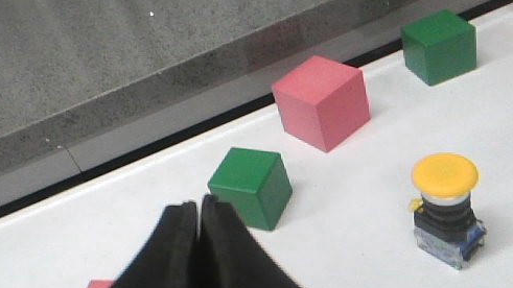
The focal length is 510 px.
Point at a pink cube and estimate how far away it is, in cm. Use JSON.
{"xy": [320, 97], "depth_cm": 45.8}
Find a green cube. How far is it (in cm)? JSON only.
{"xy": [251, 178], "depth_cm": 42.1}
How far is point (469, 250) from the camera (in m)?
0.348
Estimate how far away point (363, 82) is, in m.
0.475
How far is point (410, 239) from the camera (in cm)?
38.6
